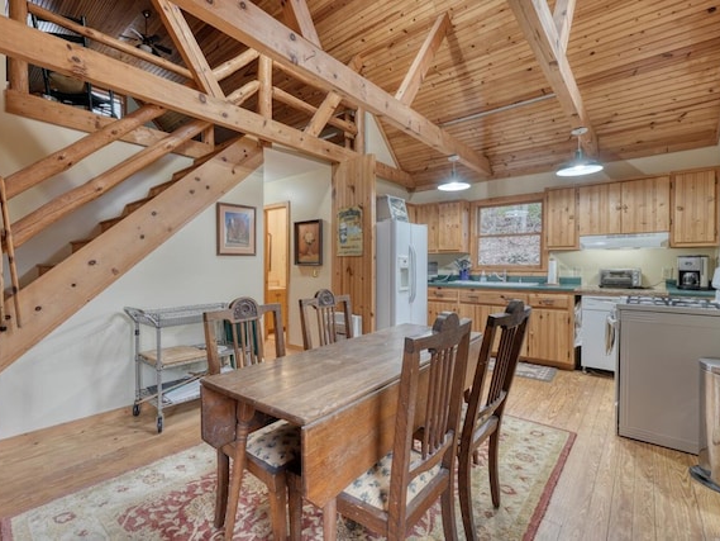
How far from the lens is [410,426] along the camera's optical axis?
3.68 ft

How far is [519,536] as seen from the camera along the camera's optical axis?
5.56 feet

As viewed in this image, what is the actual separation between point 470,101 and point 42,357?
5.06 metres

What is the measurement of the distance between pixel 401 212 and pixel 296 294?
75.6 inches

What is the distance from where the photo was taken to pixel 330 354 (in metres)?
1.87

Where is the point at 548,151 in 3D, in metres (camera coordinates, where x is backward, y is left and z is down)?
(-4.83, -2.48, -1.57)

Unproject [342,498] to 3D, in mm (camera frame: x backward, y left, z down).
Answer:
(-1256, 64, 799)

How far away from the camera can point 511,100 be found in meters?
4.38

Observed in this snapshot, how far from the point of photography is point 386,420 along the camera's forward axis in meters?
1.42

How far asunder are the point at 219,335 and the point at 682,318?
3.76m

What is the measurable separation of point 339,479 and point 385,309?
3.01 metres

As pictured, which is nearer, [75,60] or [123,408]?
[75,60]

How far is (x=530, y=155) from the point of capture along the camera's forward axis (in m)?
4.97

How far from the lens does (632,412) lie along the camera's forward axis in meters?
2.65

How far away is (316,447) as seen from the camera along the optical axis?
111cm

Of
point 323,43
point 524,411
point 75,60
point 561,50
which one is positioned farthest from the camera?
point 323,43

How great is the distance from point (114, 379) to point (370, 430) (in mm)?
2633

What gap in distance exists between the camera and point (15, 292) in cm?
225

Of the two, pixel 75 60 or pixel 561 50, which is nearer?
pixel 75 60

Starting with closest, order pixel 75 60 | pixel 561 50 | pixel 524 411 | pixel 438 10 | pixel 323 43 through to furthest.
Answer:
pixel 75 60, pixel 561 50, pixel 524 411, pixel 438 10, pixel 323 43

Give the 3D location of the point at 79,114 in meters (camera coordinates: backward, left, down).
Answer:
(-2.75, 2.22, -1.23)

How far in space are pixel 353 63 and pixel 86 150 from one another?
3.30 meters

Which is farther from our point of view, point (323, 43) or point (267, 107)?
point (323, 43)
